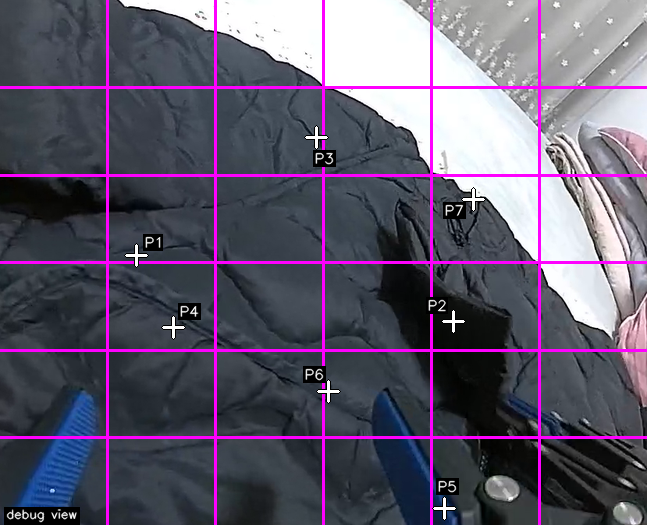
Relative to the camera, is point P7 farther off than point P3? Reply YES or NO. YES
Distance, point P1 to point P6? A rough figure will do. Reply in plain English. Straight-line distance, point P1 to point P6: 4 in.
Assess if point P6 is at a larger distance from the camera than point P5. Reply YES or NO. YES
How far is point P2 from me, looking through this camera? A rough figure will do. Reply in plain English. In camera coordinates, point P2 has a depth of 10 in.
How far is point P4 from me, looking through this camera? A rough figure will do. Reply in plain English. The distance from the camera to point P4 is 6 in.
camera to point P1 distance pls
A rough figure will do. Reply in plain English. Seen from the camera, point P1 lies at a depth of 7 in.
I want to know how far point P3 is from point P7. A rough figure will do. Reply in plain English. Straight-line distance, point P3 to point P7: 8 in.
